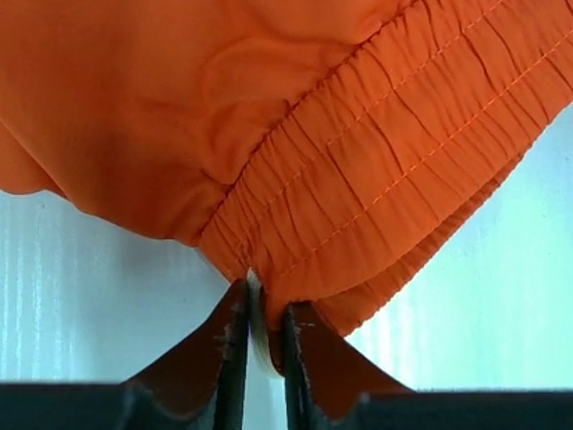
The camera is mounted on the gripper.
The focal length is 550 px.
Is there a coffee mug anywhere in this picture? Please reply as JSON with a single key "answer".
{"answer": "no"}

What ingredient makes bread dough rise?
Yeast

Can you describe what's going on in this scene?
A dark gripper is pinching the edge of a bright orange piece of fabric with a gathered, stitched band. The fabric is spread over a pale, bluish-white surface, with some loose folds toward the top left.

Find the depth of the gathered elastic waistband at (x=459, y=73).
145 millimeters

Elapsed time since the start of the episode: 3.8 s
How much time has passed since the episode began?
3.8 seconds

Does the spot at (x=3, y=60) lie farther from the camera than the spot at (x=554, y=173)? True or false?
false

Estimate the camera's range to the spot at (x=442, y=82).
144 millimeters

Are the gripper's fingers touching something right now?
Yes, they are.

